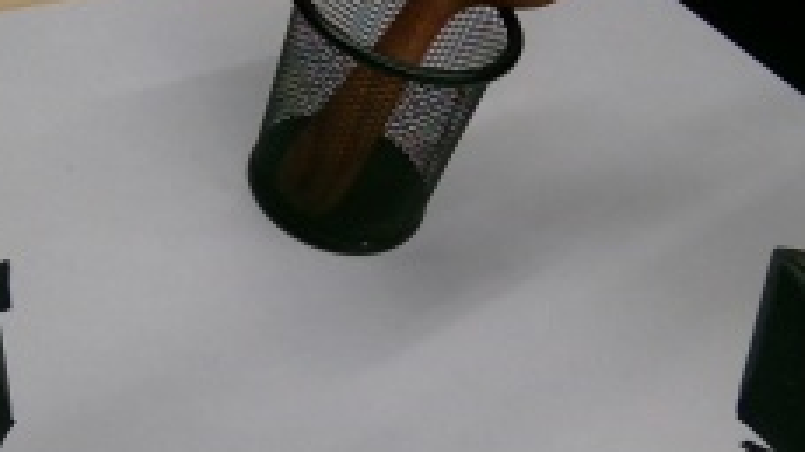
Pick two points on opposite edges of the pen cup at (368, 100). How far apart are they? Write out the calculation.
Real size ≈ 7.2 cm
Edges: (286, 52), (452, 150)
Apparent size = √((452 − 286)² + (150 − 52)²) = 193 px
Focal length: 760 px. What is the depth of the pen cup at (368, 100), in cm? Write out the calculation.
Depth = focal length × real size / apparent size = 760 × 7.2 / 193 = 28.4 cm
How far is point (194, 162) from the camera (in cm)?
33.6
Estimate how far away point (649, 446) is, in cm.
30.2
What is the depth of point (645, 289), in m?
0.359
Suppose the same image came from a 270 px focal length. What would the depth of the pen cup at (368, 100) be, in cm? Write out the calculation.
Depth = focal length × real size / apparent size = 270 × 7.2 / 193 = 10.1 cm
